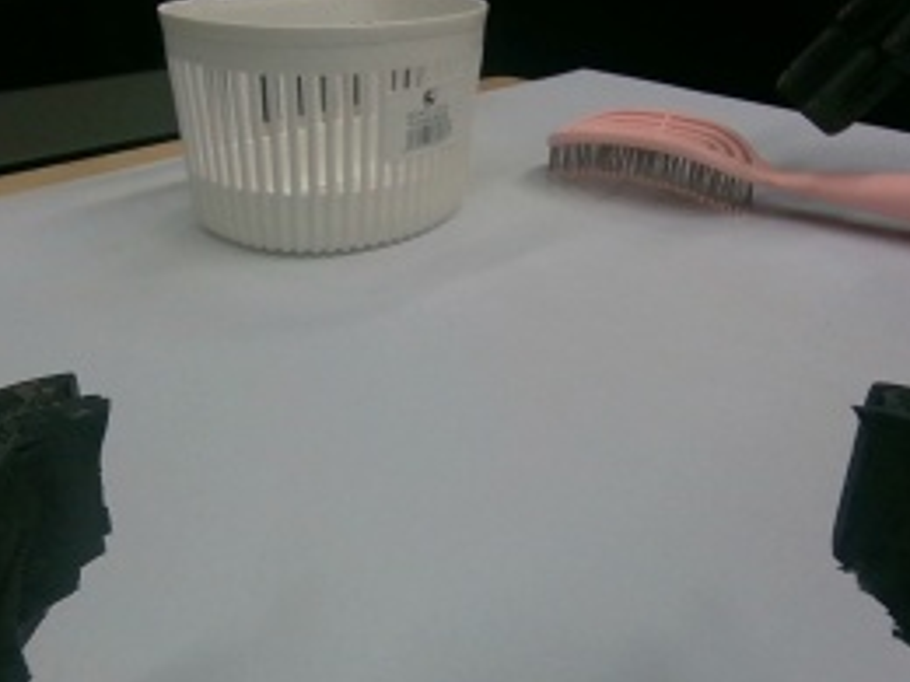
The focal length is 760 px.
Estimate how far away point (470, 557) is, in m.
0.203
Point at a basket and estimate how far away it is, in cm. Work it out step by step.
Pixel: (327, 117)
Edge pixels: (176, 106), (474, 106)
Apparent size = 474 - 176 = 298 px
Real size ≈ 13.9 cm
Depth = focal length × real size / apparent size = 760 × 13.9 / 298 = 35.4 cm
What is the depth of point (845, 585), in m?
0.196
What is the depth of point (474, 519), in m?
0.216
